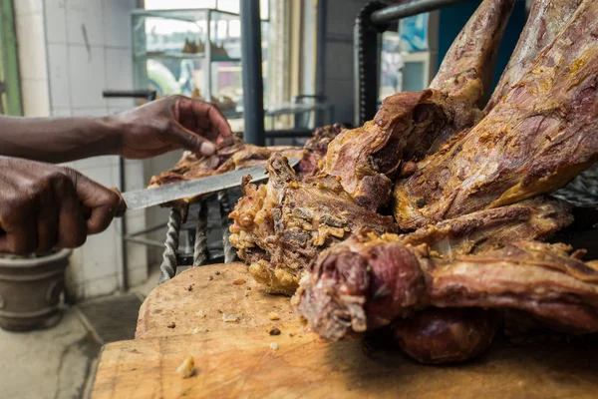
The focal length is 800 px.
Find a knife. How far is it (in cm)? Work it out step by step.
Pixel: (188, 189)
Edges: (119, 204), (298, 163)
Span in the image = sqrt((298 - 119)**2 + (204 - 163)**2) = 184 px
True span ~ 22.0 cm
Distance = focal length * true span / span in the image = 800 * 22.0 / 184 = 95.7 cm
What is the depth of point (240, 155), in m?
1.073
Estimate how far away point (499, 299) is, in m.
0.633
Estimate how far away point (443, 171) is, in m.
0.801
